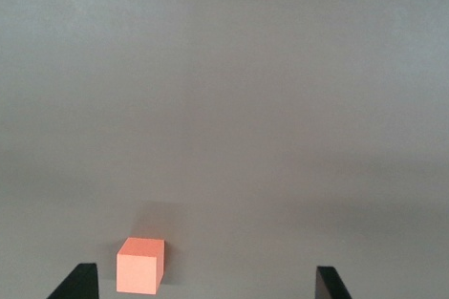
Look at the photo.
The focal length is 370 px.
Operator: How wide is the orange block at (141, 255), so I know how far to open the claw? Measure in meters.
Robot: 0.072 m.
